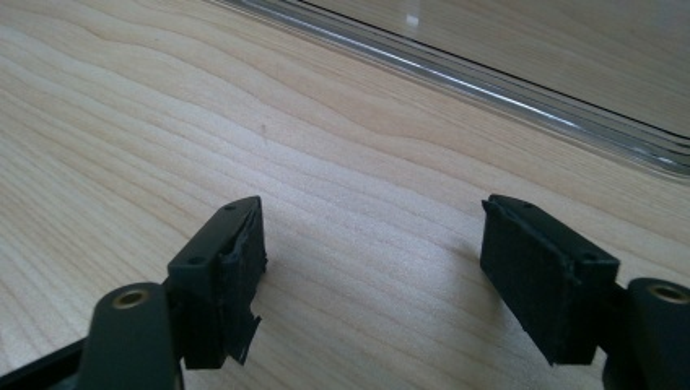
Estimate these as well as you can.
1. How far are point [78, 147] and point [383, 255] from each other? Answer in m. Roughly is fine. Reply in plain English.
As the crow flies, point [78, 147] to point [383, 255] is 0.12 meters.
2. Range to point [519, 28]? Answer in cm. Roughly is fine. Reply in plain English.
In camera coordinates, point [519, 28] has a depth of 16 centimeters.
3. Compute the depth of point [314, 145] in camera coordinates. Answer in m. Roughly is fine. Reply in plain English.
In this image, the depth of point [314, 145] is roughly 0.13 meters.
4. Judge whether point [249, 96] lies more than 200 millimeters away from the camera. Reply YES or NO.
NO
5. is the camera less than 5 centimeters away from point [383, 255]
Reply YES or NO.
NO
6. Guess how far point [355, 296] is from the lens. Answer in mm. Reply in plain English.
Looking through the camera, point [355, 296] is about 101 millimeters away.
